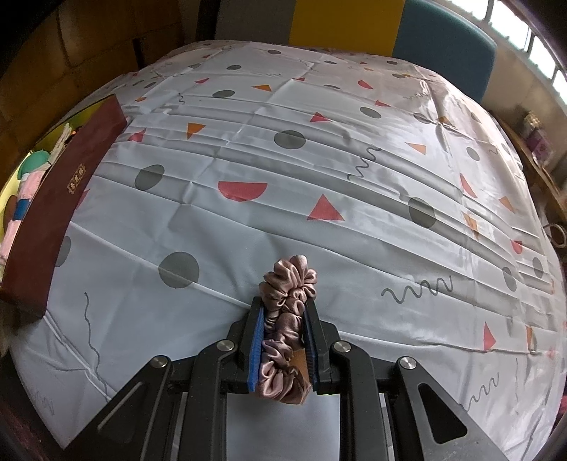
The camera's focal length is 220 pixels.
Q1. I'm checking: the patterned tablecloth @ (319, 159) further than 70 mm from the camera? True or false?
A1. true

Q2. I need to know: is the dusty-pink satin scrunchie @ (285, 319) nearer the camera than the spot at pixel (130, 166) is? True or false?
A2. true

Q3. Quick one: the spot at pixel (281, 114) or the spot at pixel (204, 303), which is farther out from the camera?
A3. spot at pixel (281, 114)

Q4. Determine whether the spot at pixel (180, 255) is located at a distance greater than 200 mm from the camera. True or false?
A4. false

